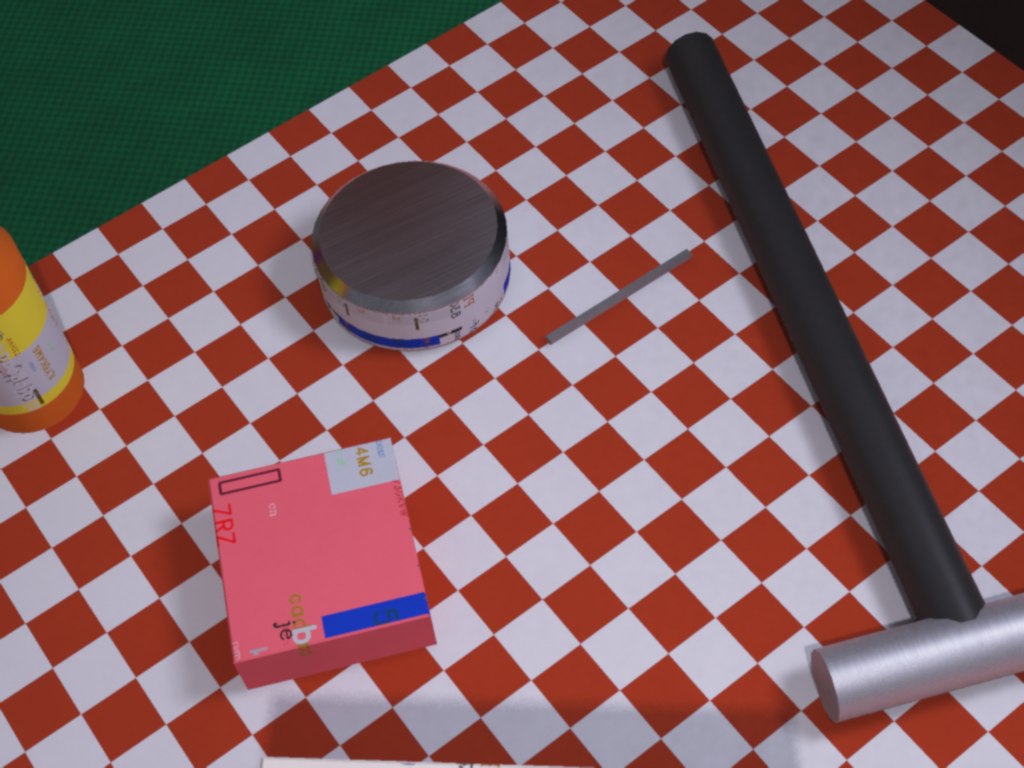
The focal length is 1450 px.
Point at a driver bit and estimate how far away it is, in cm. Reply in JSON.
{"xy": [618, 297], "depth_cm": 63.6}
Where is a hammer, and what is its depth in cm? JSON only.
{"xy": [861, 429], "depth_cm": 57.0}
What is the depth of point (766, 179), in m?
0.641
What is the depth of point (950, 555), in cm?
53.8
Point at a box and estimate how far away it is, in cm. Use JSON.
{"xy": [318, 564], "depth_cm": 54.7}
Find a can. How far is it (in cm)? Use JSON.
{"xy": [412, 255], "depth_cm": 61.6}
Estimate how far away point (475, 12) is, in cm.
204.5
